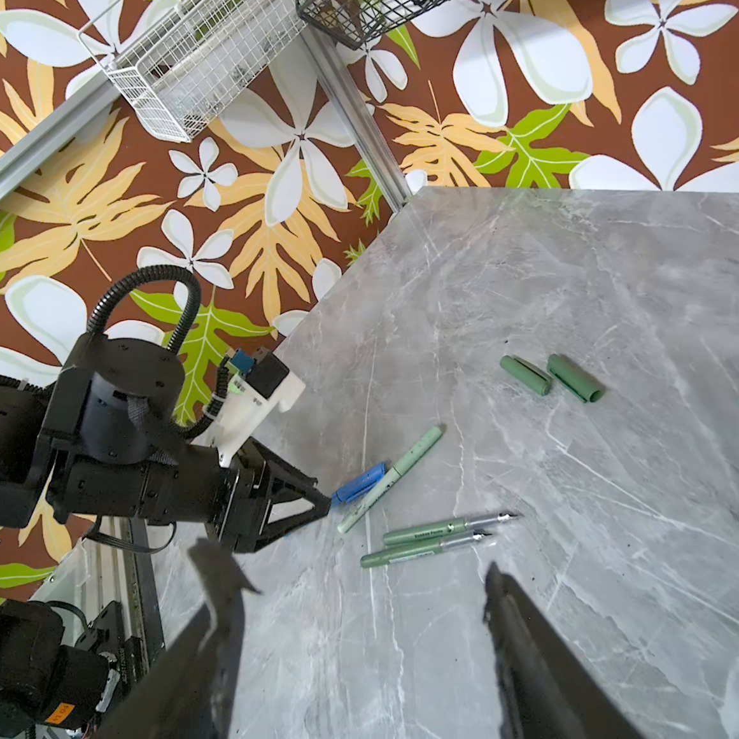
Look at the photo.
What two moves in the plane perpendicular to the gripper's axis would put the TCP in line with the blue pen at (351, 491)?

left by 0.6 centimetres / down by 23.1 centimetres

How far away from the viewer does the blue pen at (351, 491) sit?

44.6 centimetres

